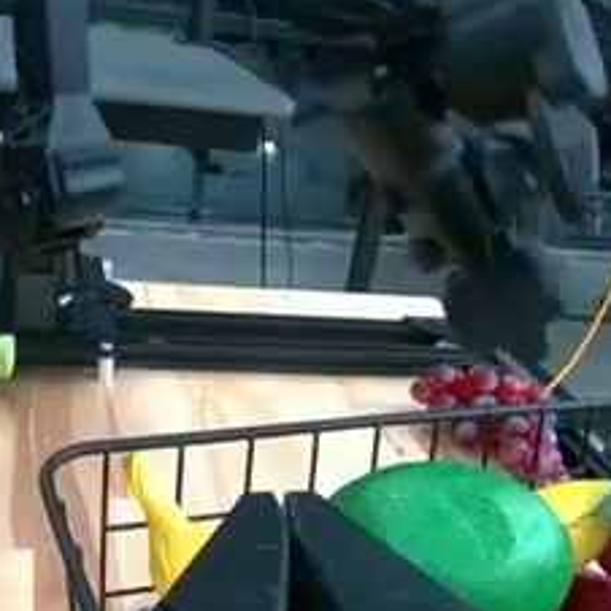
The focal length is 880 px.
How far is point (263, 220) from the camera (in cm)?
350.0
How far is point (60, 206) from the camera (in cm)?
59.0
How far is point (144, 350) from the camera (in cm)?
65.7
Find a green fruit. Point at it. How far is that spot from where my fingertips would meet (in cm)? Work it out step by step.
Where the fingertips would meet: pixel (292, 523), depth ~ 10.9 cm
Green fruit: pixel (458, 520), depth ~ 25.9 cm
Ahead = object depth - fingertip depth = 25.9 - 10.9 = 15.0 cm
Right of the fingertips ~ 6.4 cm
Down from the fingertips ~ 2.5 cm
Straight-line distance = sqrt(ahead**2 + right**2 + down**2) = sqrt(15.0**2 + 6.4**2 + 2.5**2) = 16.5 cm
